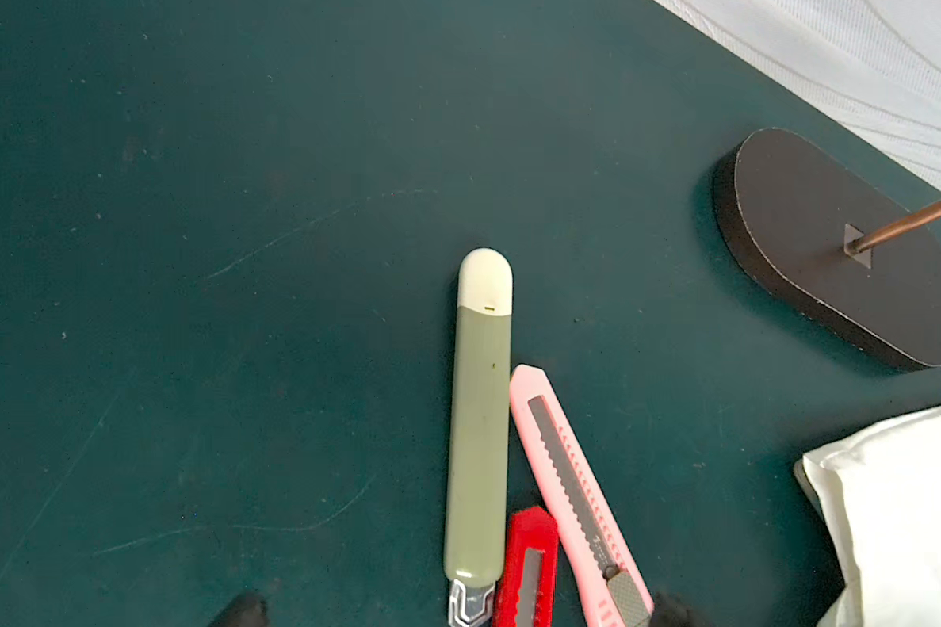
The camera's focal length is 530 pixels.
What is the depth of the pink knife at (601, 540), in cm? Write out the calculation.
True size ~ 2.9 cm
Edge pixels: (565, 553), (621, 534)
Apparent size = sqrt((621 - 565)**2 + (553 - 534)**2) = 59 px
Depth = focal length * true size / apparent size = 530 * 2.9 / 59 = 26.1 cm
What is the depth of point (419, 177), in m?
0.285
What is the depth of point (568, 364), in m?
0.284
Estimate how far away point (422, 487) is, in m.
0.240
